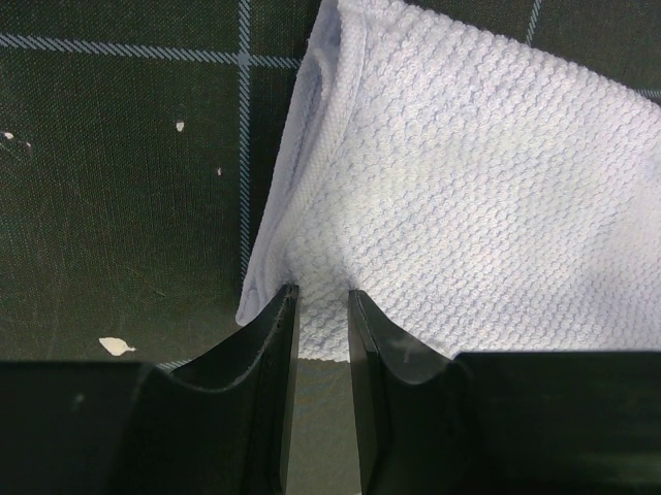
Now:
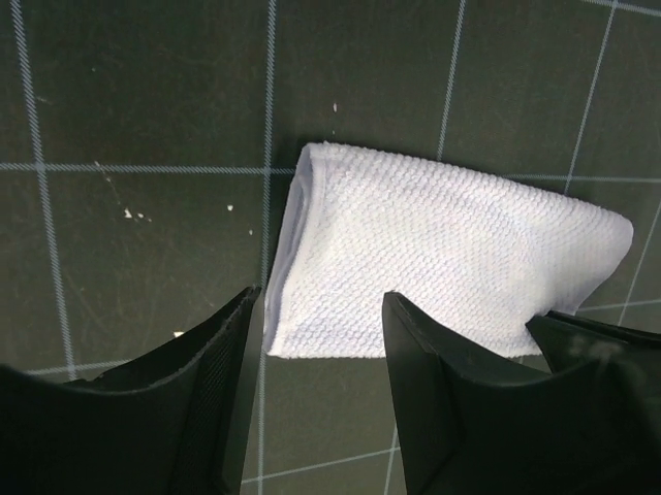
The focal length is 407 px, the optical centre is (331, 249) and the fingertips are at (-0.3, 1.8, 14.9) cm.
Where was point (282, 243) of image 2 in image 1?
[278, 179]
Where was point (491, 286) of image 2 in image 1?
[578, 260]
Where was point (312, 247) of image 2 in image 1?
[327, 181]
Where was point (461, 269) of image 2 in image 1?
[544, 233]
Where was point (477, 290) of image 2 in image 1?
[560, 265]
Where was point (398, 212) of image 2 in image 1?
[482, 130]
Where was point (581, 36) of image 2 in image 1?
out of view
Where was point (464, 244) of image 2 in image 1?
[562, 192]
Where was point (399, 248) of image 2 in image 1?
[464, 192]
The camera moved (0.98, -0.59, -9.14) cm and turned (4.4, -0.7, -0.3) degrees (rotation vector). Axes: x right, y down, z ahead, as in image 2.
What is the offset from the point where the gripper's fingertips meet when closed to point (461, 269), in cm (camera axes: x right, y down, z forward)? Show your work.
In image 1: (544, 233)
Lens distortion: small
Corrected for the turn = (544, 233) rotated by (-4.4, 0.7, 0.3) degrees = (550, 265)
Disparity in x = 550 - 461 = 89 px
Pixels from centre = 550 - 331 = 219 px
Depth = (focal length × move right - pixels from centre × move ahead) / disparity = (407 × 0.98 - 219 × (-9.14)) / 89 = (398.86 - (-2001.66)) / 89 = 2400.52 / 89 = 27.0 cm
Right of the camera = (x - centre x) × depth / focal length = (461 - 331) × 27.0 / 407 = 8.6 cm
Down from the camera = (y - centre y) × depth / focal length = (269 - 249) × 27.0 / 407 = 1.3 cm
From the fingertips = (right, down, depth) - fingertips = (8.6, 1.3, 27.0) - (-0.3, 1.8, 14.9) = (8.9, -0.5, 12.1) cm
Is that point where the fingertips would close? no
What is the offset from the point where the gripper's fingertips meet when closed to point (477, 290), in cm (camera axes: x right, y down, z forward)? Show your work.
In image 1: (560, 265)
Lens distortion: small
Corrected for the turn = (560, 265) rotated by (-4.4, 0.7, 0.3) degrees = (568, 298)
Disparity in x = 568 - 477 = 91 px
Pixels from centre = 568 - 331 = 237 px
Depth = (focal length × move right - pixels from centre × move ahead) / disparity = (407 × 0.98 - 237 × (-9.14)) / 91 = (398.86 - (-2166.18)) / 91 = 2565.04 / 91 = 28.2 cm
Right of the camera = (x - centre x) × depth / focal length = (477 - 331) × 28.2 / 407 = 10.1 cm
Down from the camera = (y - centre y) × depth / focal length = (290 - 249) × 28.2 / 407 = 2.8 cm
From the fingertips = (right, down, depth) - fingertips = (10.1, 2.8, 28.2) - (-0.3, 1.8, 14.9) = (10.4, 1.0, 13.3) cm
Is that point where the fingertips would close? no
